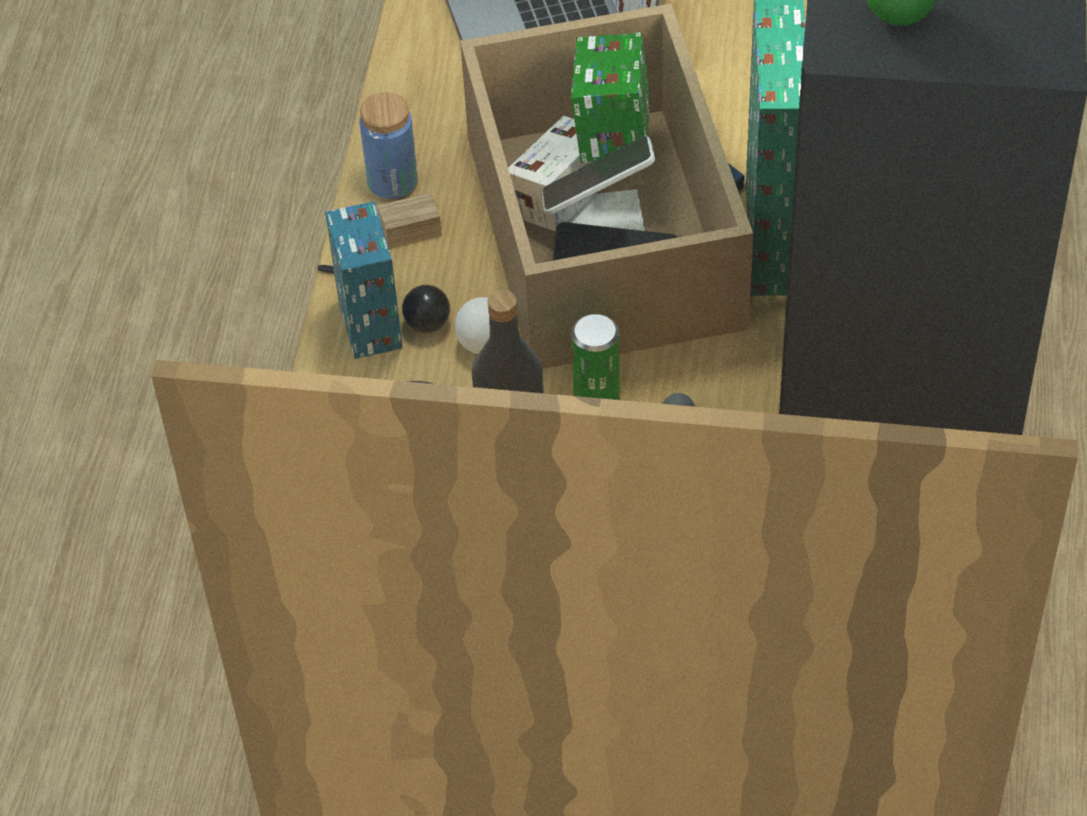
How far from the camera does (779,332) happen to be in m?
2.999

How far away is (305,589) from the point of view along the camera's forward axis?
104.98 inches

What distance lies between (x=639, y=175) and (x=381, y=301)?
1.351 feet

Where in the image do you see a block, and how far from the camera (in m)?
[409,220], 3.077 m

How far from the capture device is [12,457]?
3857 mm

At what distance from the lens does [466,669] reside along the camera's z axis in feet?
9.020

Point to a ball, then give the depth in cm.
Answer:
[426,308], 297.3 cm

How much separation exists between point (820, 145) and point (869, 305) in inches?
9.29

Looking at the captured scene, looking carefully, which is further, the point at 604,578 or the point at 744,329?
the point at 744,329

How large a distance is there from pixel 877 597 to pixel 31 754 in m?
1.474

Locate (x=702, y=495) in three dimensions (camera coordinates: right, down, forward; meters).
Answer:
(0.151, 0.083, 2.439)

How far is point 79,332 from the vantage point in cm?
400.2

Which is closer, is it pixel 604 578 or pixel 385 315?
pixel 604 578

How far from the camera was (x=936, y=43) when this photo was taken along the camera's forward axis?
2371 millimetres

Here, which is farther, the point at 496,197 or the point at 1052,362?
the point at 1052,362

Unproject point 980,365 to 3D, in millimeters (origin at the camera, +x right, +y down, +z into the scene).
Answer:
(452, -44, 2652)

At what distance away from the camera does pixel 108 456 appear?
3.852 m

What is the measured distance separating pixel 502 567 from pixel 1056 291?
1671mm

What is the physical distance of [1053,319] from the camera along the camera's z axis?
395.2 centimetres
